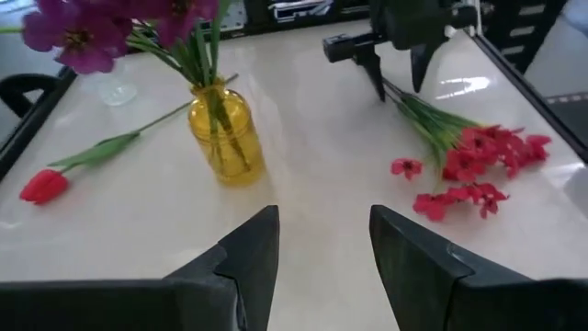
Distance, please: fingertips to the yellow vase. (Unit: mm) Just the number.
216
Distance from the jaw tips to the red tulip along the approach axis, in mm? Just the number.
236
How far is the red tulip displaced sideways from the gripper fingers, in mm?
left by 321
